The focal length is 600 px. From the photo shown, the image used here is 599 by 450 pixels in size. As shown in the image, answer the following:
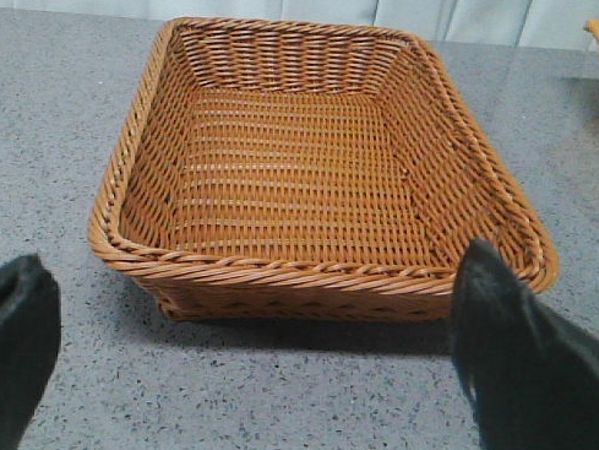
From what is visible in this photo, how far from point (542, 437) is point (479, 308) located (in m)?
0.021

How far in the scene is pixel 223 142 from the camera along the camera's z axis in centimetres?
47.4

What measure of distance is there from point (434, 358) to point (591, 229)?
19.2 centimetres

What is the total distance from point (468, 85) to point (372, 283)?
16.54 inches

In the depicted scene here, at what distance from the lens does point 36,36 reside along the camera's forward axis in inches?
24.45

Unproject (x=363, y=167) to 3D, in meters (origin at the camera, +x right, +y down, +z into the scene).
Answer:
(0.049, -0.045, 0.467)

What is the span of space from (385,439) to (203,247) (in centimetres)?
15.3

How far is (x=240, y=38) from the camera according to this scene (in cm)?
53.6

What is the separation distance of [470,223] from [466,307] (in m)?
0.286

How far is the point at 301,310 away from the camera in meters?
0.329

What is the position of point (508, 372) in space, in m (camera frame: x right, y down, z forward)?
(0.030, 0.021, 0.091)

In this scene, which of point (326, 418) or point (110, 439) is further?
point (326, 418)

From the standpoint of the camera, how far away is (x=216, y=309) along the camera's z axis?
1.077ft

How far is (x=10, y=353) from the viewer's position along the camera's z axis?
0.280 feet

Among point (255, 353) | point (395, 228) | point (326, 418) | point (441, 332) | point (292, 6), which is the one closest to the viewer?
point (326, 418)

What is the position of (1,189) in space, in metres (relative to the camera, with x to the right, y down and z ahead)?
(-0.208, -0.025, 0.412)

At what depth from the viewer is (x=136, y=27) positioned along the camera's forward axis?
67.2 centimetres

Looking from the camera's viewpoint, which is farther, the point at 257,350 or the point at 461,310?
the point at 257,350

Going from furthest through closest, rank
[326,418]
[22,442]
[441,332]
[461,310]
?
[441,332]
[326,418]
[22,442]
[461,310]

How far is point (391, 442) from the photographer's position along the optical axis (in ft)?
0.980

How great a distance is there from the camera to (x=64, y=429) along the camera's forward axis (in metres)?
0.282

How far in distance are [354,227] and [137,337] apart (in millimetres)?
159

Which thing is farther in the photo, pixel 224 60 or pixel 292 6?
pixel 292 6
